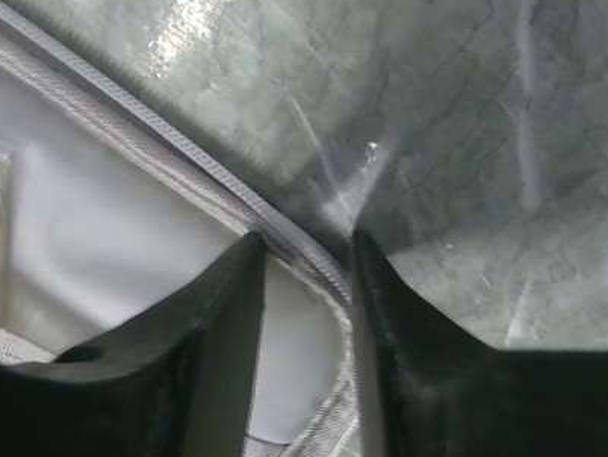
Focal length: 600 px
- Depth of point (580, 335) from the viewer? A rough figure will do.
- about 15 cm
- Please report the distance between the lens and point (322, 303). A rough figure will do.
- about 15 cm
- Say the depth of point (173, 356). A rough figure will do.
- about 8 cm
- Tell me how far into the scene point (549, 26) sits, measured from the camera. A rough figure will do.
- about 10 cm
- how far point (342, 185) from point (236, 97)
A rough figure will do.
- about 3 cm
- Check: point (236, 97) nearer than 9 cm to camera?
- nope
